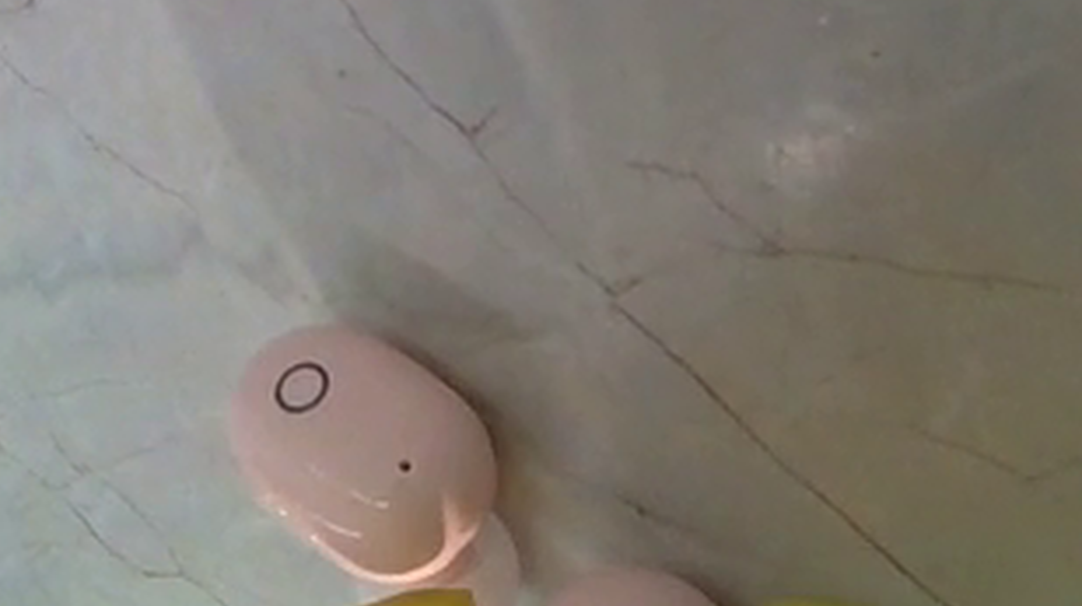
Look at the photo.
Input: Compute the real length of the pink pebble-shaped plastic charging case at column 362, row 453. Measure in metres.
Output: 0.02 m.
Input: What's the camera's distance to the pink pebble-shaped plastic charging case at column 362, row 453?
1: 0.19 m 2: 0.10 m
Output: 2
